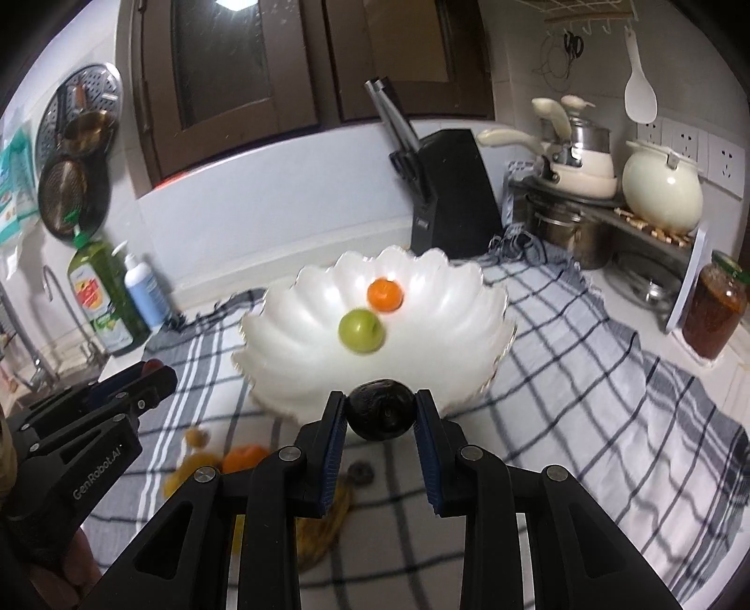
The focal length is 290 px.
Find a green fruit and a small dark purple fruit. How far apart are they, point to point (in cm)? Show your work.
Green fruit: pixel (360, 329), depth ≈ 30.4 cm
Small dark purple fruit: pixel (378, 409), depth ≈ 10.8 cm
Offset across the image ≈ 3.3 cm
Depth offset = 30.4 − 10.8 = 19.6 cm
Straight-line distance = √(offset across the image² + depth offset²) = √(3.3² + 19.6²) = 19.9 cm
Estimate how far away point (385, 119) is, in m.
0.382
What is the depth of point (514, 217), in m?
0.528
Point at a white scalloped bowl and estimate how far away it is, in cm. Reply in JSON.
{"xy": [449, 335], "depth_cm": 33.1}
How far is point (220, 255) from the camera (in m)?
0.483
